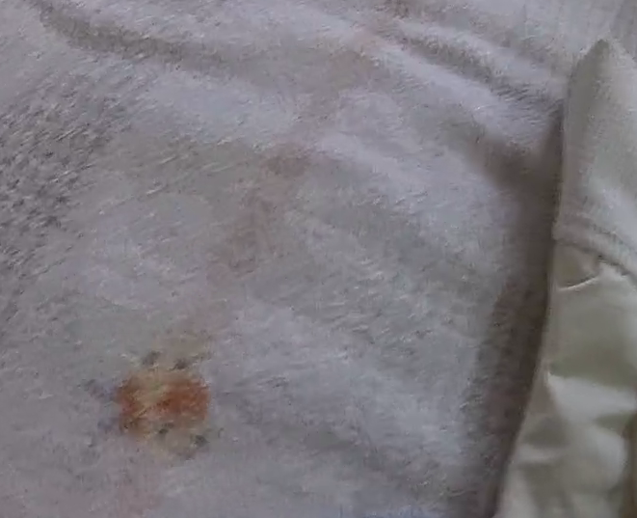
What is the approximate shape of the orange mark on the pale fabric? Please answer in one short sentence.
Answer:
The orange mark is roughly round, with uneven edges.
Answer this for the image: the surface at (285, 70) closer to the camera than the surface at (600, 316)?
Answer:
No
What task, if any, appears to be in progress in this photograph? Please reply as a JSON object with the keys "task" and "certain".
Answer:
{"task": "possibly handling or arranging fabric", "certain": false}
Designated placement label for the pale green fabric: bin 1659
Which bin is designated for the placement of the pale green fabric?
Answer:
Bin 1659
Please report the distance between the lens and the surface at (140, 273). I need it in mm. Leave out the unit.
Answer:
204
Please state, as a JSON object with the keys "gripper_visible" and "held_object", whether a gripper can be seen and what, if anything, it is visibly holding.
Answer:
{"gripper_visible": false, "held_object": null}
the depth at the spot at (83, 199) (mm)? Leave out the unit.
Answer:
212
